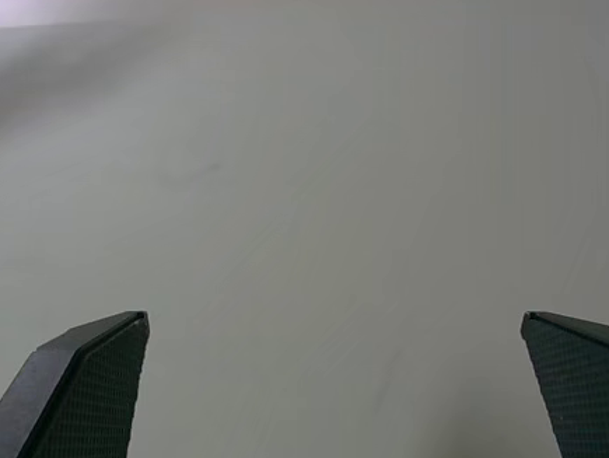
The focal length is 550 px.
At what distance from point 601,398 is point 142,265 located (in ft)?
0.57

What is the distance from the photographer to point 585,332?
0.276 feet

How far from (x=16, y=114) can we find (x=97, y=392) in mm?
348

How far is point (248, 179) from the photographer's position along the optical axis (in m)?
0.25

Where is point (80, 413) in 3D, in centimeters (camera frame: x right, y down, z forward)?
(-2.9, 2.4, 6.8)

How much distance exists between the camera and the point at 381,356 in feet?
0.53

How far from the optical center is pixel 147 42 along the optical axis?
0.40m

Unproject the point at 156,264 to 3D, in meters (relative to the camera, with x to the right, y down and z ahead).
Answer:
(-0.059, 0.014, 0.215)

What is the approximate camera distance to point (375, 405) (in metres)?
0.15

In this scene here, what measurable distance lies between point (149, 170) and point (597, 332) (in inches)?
8.94

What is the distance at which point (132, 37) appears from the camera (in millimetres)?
418

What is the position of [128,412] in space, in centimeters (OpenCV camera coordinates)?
(-2.9, 3.0, 8.8)

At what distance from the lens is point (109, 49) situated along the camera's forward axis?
40.9cm

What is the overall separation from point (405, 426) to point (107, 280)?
0.431ft

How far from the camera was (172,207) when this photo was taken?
0.24 metres

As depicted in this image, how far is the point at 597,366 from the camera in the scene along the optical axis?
0.262 ft
